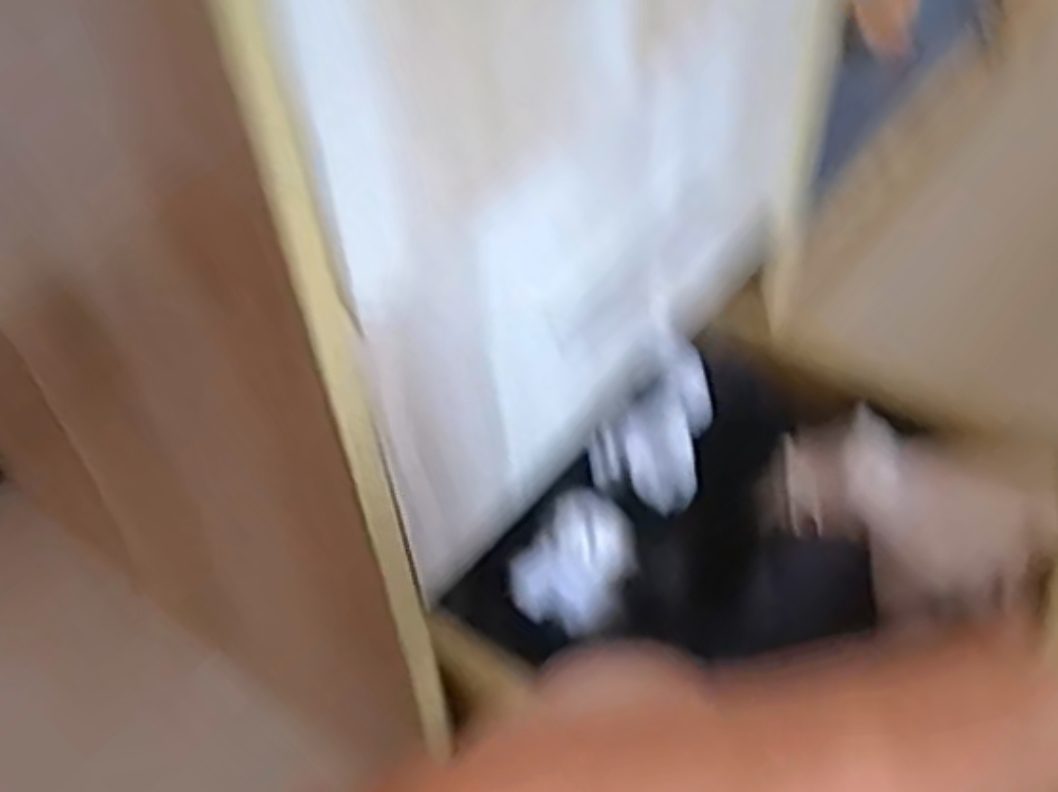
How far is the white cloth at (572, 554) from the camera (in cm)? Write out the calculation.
Edge pixels: (618, 507), (532, 621)
Physical size ≈ 8.3 cm
Size in pixels = √((618 − 532)² + (621 − 507)²) = 143 px
Focal length ≈ 1080 px
Depth = focal length × physical size ÷ size in pixels = 1080 × 8.3 ÷ 143 = 62.7 cm
